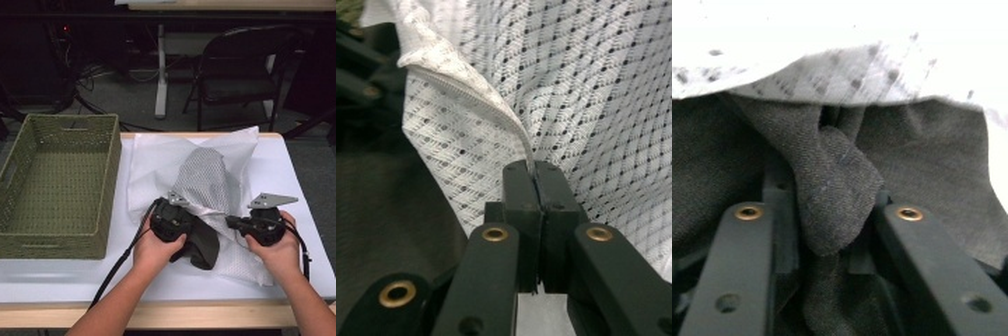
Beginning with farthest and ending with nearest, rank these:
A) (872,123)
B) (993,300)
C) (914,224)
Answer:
(872,123) → (914,224) → (993,300)

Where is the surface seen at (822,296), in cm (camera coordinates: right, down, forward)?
(-0.6, 3.9, 9.2)

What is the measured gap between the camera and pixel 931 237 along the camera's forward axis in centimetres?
7.0

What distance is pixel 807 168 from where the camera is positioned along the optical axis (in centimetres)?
8.1

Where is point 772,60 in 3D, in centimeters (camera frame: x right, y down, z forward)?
(-1.8, -2.8, 7.8)

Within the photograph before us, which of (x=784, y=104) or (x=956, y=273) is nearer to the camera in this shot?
(x=956, y=273)

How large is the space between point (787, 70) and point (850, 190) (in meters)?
0.04

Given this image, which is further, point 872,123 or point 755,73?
point 872,123

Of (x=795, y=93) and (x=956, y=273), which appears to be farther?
(x=795, y=93)

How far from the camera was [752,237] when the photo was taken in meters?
0.06

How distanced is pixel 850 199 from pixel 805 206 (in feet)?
0.04

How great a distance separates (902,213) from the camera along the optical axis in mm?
79

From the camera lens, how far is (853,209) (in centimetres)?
8.1

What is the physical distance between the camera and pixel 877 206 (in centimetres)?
8.5

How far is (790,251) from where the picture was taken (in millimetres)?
78

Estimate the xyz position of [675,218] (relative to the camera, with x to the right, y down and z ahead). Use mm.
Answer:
(-48, 15, 82)

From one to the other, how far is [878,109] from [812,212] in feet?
0.17

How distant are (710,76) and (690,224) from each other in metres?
0.04

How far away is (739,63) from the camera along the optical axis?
7.8cm

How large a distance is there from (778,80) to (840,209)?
3.8 centimetres

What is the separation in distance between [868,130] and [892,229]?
0.05m

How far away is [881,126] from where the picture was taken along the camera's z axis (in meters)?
0.12

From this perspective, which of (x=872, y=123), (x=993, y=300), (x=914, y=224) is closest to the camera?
(x=993, y=300)
